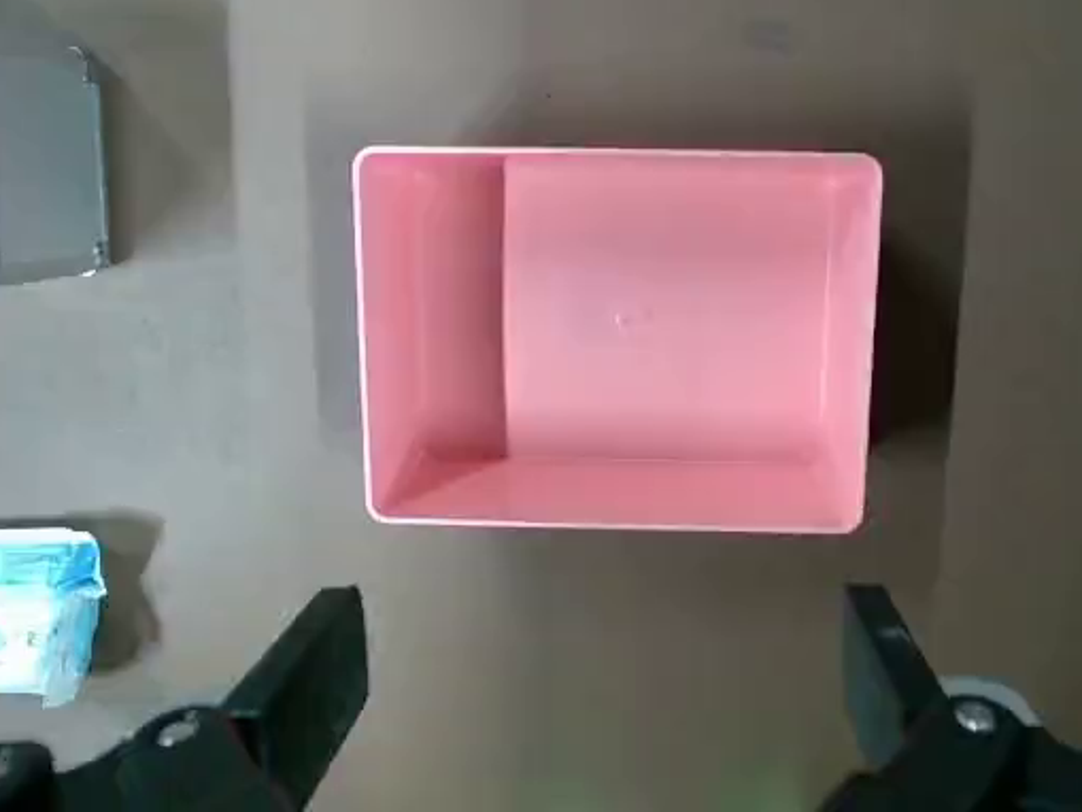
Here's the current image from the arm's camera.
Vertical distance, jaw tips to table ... 45.8 cm
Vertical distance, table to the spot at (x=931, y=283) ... 0.0 cm
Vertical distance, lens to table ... 60.3 cm
